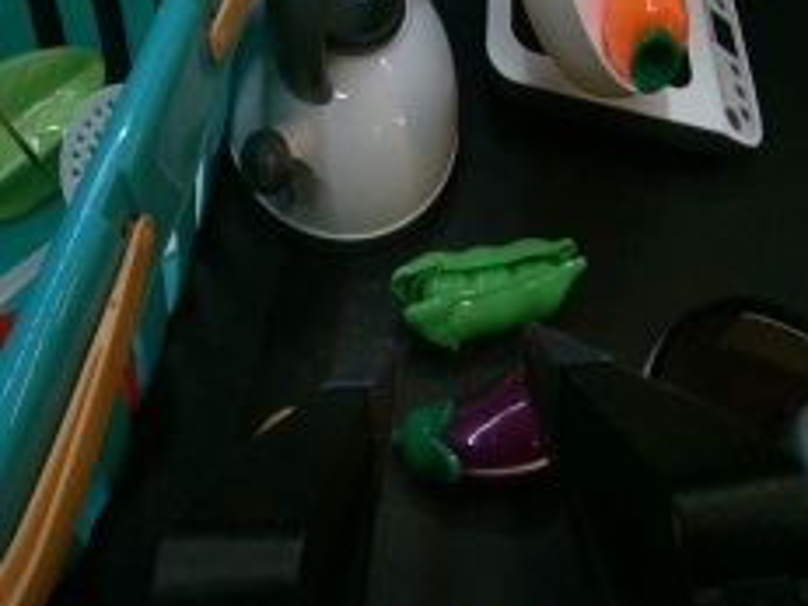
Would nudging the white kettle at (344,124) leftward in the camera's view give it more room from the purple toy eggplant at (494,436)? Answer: yes
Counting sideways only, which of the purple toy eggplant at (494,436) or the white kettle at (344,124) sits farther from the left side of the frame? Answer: the purple toy eggplant
